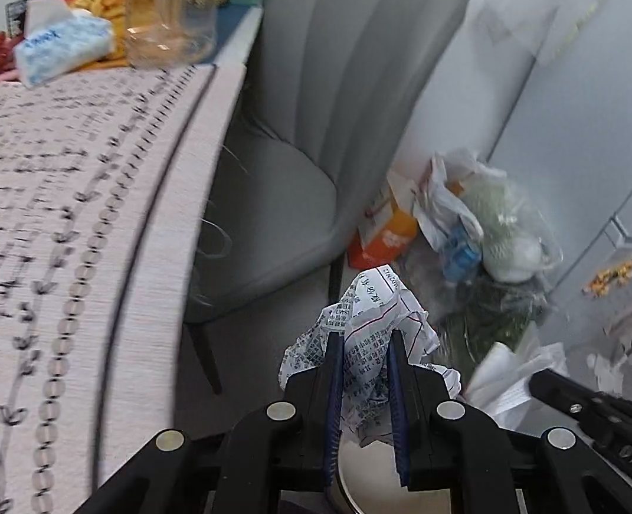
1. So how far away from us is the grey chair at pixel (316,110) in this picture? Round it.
It's 73 cm away.
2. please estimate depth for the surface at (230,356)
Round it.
92 cm, roughly.
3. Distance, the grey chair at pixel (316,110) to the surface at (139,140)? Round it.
53 cm
